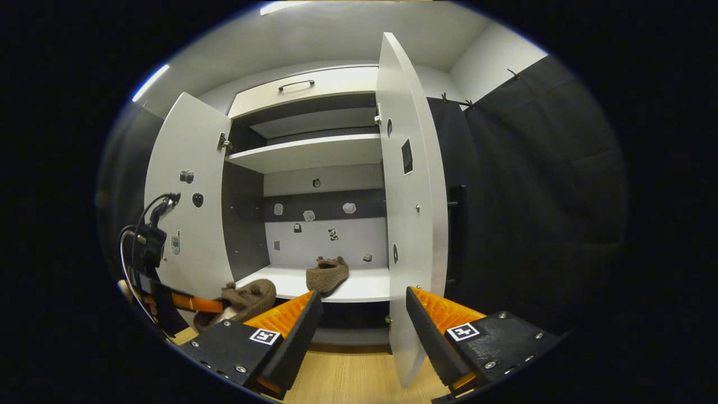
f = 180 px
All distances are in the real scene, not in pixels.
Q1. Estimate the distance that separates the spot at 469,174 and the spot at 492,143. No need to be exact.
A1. 28 cm

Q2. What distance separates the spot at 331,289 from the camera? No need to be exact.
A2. 46 cm

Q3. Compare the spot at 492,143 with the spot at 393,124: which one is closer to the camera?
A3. The spot at 393,124

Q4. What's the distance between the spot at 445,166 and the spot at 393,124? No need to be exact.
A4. 66 cm

